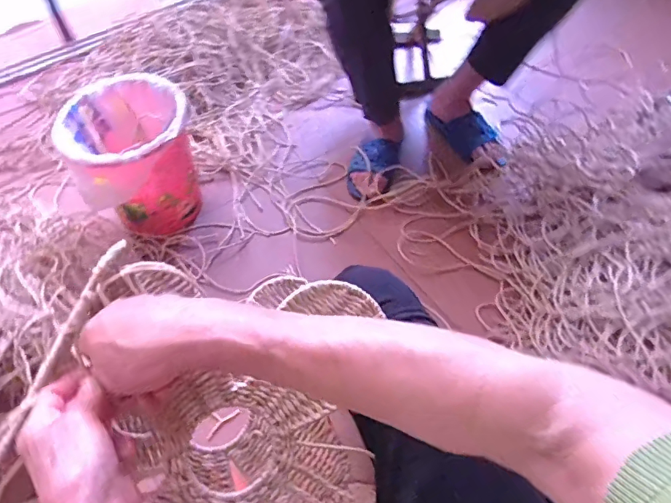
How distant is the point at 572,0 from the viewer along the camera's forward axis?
0.80m

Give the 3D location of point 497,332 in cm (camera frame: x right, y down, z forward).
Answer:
(29.8, 14.9, 89.7)

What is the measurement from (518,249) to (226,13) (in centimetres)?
100.7

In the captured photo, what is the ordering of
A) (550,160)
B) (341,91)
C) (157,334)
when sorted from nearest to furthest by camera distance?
(157,334), (550,160), (341,91)

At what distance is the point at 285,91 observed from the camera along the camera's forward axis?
1246 millimetres

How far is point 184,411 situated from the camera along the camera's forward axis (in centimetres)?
39.2

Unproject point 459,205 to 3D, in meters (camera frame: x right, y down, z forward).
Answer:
(0.262, -0.099, 1.030)

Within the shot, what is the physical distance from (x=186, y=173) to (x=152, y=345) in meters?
0.73

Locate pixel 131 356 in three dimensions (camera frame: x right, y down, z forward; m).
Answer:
(-0.130, 0.067, 0.297)

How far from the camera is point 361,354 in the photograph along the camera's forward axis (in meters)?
0.28

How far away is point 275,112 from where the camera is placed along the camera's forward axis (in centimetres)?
120.1

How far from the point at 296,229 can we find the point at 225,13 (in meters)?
0.72

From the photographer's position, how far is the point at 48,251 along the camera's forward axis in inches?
34.05

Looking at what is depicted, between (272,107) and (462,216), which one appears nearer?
(462,216)

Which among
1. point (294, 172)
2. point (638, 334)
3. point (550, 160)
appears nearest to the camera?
point (638, 334)

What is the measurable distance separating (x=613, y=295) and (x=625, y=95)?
58.9cm

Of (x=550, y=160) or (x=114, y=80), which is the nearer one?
(x=114, y=80)

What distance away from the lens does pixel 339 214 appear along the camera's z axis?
1.07 metres

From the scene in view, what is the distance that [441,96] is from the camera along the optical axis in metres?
1.15

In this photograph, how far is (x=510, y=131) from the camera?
1.17m

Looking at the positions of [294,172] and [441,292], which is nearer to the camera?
[441,292]

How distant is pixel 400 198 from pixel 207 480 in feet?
2.34

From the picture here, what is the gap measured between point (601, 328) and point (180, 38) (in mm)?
1149
